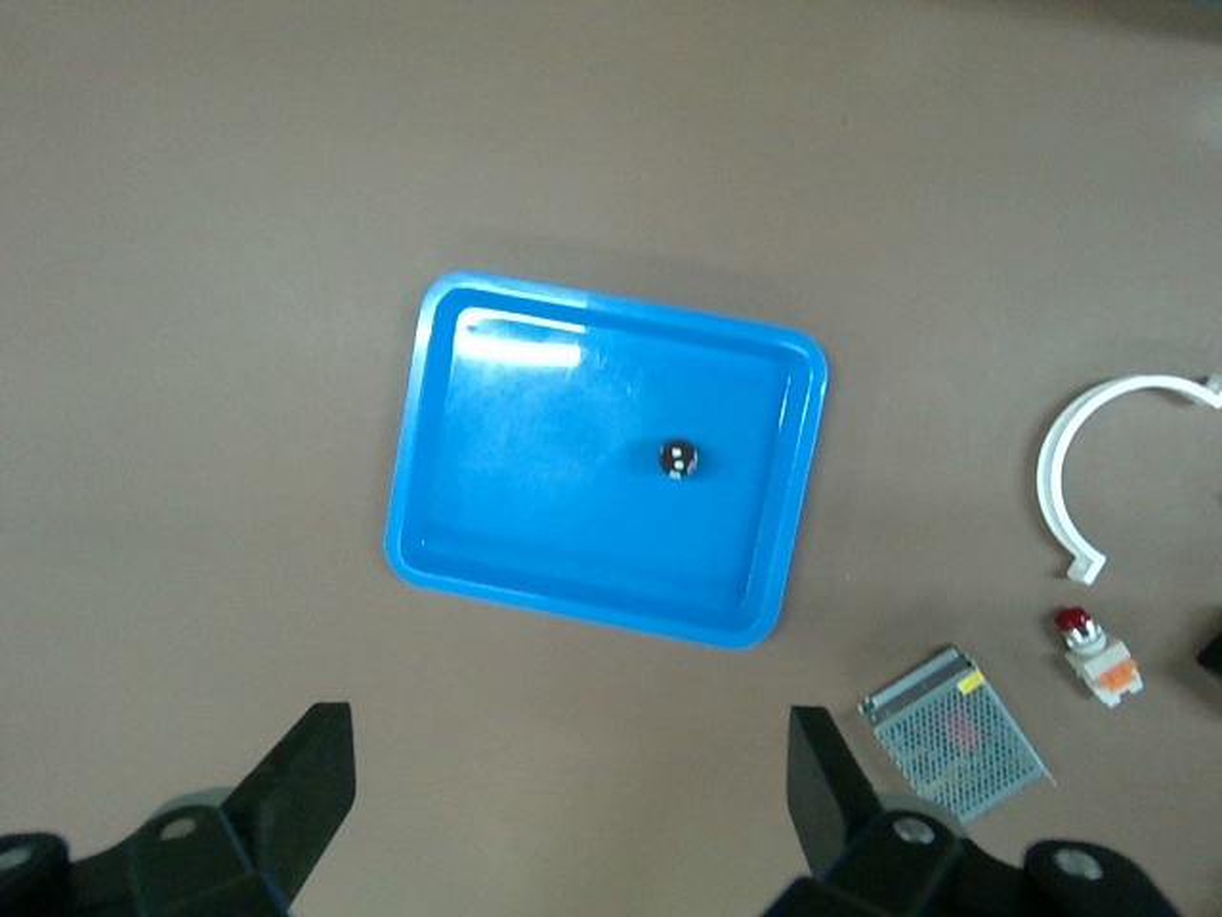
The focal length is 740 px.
Report the depth value at the blue tray.
25.2 inches

Please work out how wide the blue tray is.
13.1 inches

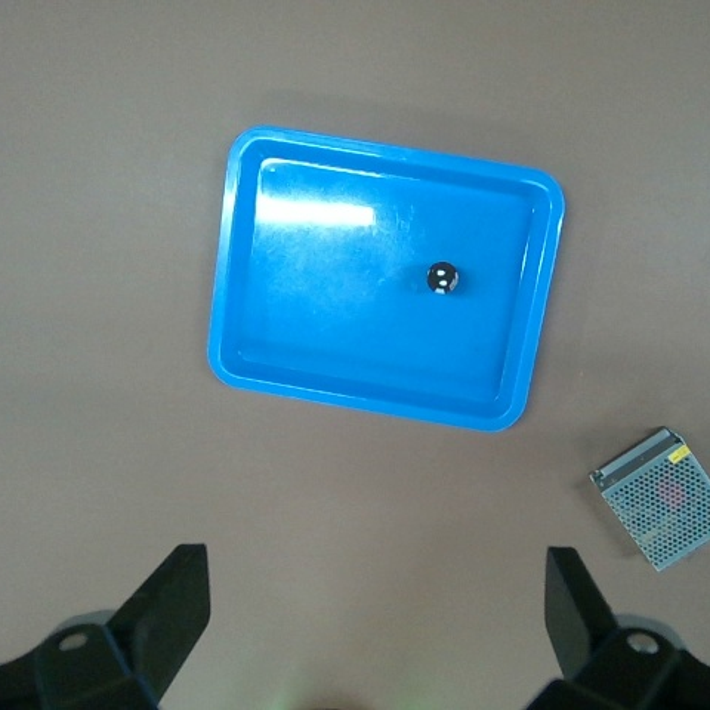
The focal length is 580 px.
Report the depth value at the blue tray.
23.4 inches

